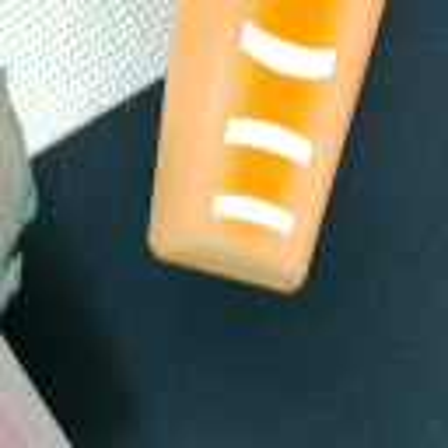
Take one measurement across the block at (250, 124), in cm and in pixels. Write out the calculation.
Actual size ≈ 4.0 cm
Edge pixels: (167, 103), (339, 148)
Apparent size = sqrt((339 - 167)^2 + (148 - 103)^2) = 178 px
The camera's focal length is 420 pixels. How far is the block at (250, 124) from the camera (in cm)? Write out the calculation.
Distance = focal length * actual size / apparent size = 420 * 4.0 / 178 = 9.4 cm
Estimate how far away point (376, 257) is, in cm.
12.7
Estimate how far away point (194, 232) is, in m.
0.099
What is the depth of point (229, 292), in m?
0.133
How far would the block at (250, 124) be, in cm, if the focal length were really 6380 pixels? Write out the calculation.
Distance = focal length * actual size / apparent size = 6380 * 4.0 / 178 = 143.4 cm
